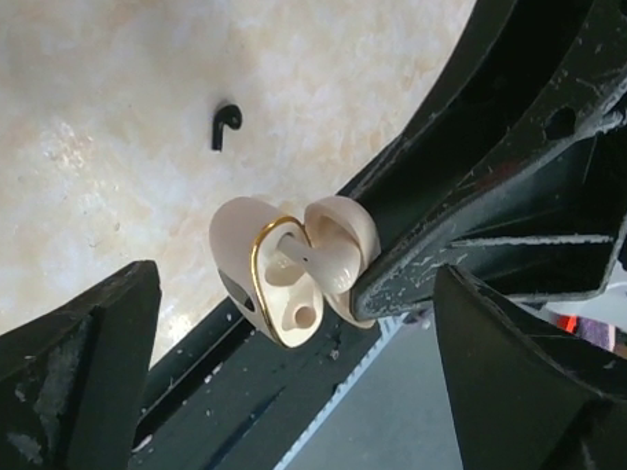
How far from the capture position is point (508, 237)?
0.581 ft

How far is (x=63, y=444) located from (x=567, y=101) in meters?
0.138

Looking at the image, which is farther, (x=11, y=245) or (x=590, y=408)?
(x=11, y=245)

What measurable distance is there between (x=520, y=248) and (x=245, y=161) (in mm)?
245

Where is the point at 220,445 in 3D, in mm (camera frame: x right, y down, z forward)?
(-68, 153, 436)

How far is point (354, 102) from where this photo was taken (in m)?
0.467

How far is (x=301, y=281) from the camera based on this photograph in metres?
0.189

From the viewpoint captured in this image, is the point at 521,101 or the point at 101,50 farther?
the point at 101,50

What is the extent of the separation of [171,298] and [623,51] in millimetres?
301

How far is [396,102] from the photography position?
1.664ft

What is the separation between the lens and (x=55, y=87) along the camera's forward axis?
11.71 inches

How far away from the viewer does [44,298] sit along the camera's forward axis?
0.318 m

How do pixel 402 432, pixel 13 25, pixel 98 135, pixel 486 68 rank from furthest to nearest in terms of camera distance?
pixel 402 432 → pixel 98 135 → pixel 13 25 → pixel 486 68

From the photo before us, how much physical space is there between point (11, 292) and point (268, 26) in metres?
0.228

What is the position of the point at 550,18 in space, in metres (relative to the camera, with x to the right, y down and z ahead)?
(0.072, -0.066, 0.180)

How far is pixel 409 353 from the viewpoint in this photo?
595 mm

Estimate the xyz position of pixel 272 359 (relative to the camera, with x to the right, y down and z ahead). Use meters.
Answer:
(-0.032, 0.094, 0.457)

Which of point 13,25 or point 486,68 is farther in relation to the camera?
point 13,25

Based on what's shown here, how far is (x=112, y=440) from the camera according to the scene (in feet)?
0.369

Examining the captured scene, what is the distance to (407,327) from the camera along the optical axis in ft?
1.923

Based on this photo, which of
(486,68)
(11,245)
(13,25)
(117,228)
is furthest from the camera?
(117,228)

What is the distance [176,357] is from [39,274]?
11.7 centimetres

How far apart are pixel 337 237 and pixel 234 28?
9.49 inches
